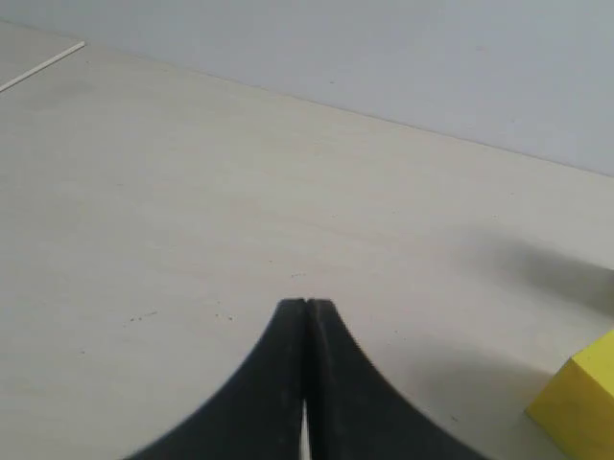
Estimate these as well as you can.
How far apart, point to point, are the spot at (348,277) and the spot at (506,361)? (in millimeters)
131 mm
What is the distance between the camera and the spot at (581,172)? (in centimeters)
64.9 cm
